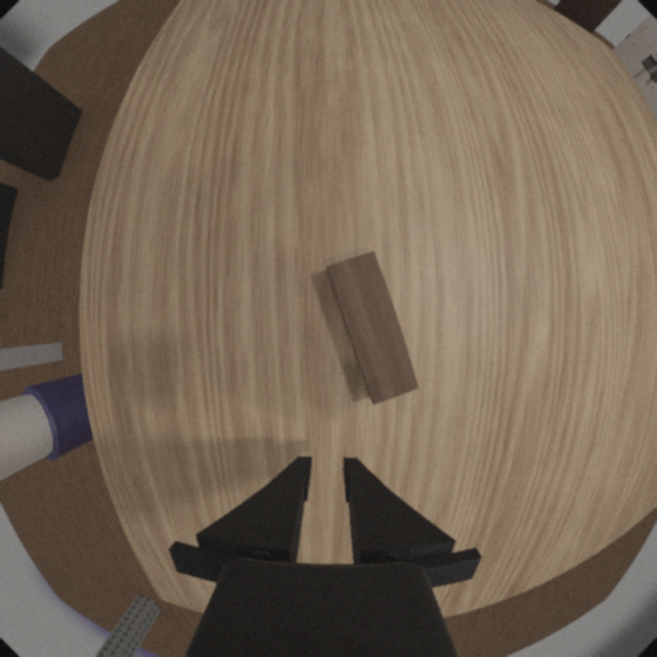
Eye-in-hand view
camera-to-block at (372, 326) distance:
7 inches.
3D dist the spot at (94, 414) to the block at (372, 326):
11 inches.
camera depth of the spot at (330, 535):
8 inches.
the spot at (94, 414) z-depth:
8 inches.
